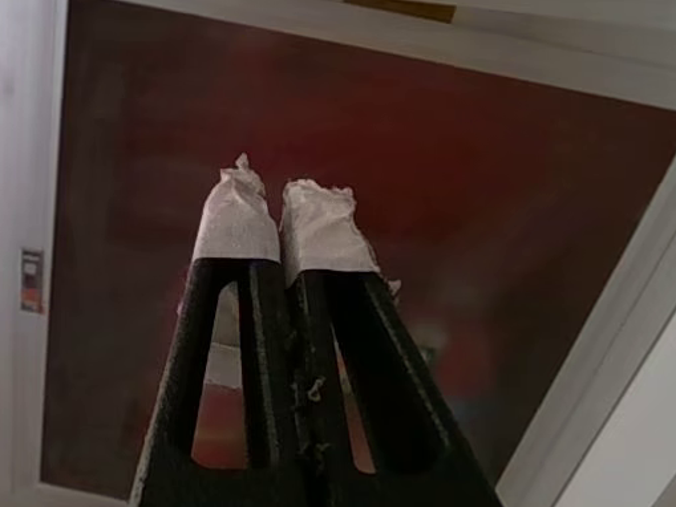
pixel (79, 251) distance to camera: 875mm.
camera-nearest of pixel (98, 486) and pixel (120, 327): Pixel (120, 327).
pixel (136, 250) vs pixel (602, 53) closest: Pixel (602, 53).
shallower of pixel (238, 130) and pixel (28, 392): Pixel (238, 130).
